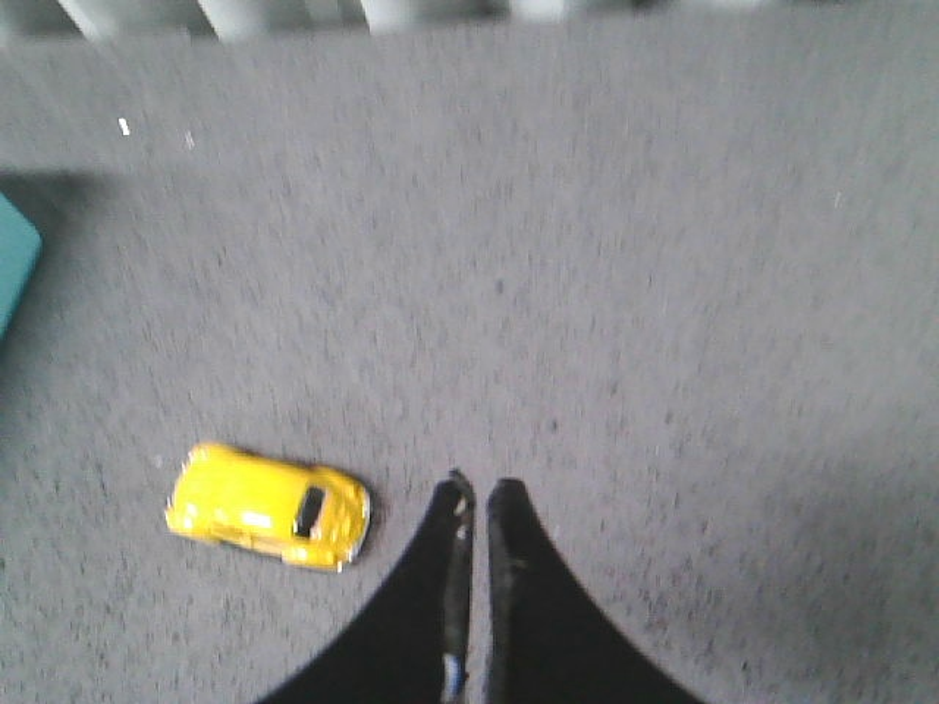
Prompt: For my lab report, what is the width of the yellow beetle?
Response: Somewhere near 0.043 m.

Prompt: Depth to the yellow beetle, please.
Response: Depth: 0.349 m.

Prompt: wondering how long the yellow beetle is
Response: around 0.104 m

